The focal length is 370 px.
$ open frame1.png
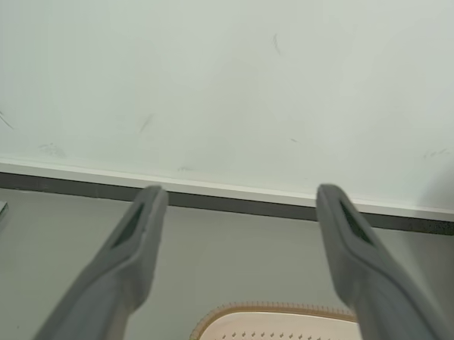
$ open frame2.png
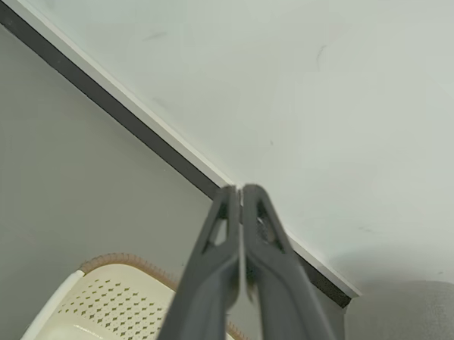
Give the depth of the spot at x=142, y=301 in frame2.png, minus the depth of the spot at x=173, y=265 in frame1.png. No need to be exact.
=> -22 cm
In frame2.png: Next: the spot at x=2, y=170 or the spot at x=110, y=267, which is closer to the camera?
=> the spot at x=110, y=267
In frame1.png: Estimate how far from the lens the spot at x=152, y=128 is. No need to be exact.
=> 70 cm
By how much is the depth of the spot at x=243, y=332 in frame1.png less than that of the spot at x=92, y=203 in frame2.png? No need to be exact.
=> 14 cm
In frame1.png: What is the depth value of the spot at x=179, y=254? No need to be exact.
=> 71 cm
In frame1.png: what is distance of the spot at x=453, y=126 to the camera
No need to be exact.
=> 70 cm
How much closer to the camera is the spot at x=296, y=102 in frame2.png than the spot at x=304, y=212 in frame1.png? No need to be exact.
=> 18 cm
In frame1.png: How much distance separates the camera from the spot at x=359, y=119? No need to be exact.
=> 69 cm
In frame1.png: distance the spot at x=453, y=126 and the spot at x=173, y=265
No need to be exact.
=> 60 cm
